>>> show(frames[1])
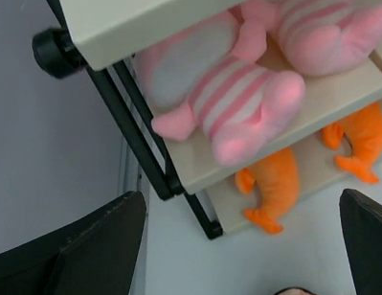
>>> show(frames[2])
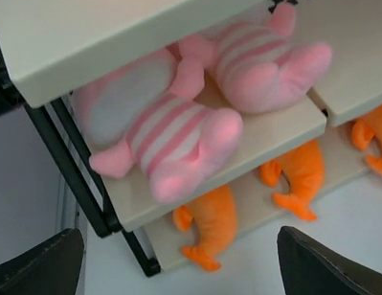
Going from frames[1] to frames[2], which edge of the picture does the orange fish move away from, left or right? right
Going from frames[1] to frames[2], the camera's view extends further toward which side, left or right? right
